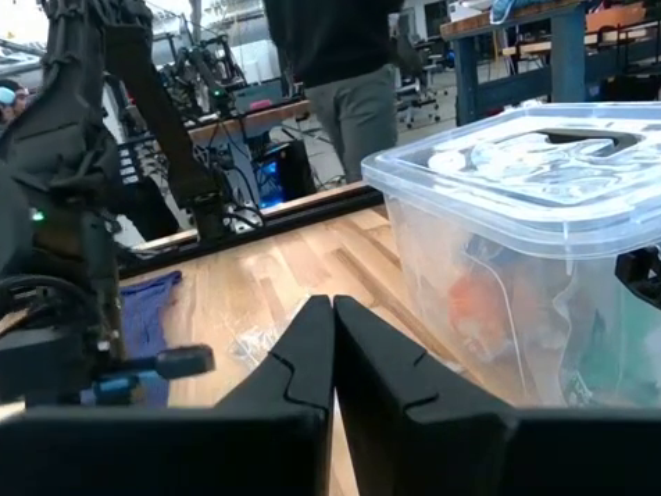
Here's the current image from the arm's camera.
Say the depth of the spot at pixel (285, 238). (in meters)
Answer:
0.684m
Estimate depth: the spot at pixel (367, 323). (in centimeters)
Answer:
8.8cm
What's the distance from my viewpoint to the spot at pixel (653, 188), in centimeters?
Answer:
21.2cm
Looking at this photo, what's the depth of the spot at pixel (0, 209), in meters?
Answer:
0.241m
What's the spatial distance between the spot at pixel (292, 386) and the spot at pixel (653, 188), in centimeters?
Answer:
21.5cm
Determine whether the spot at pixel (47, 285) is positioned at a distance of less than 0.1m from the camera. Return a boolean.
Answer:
False
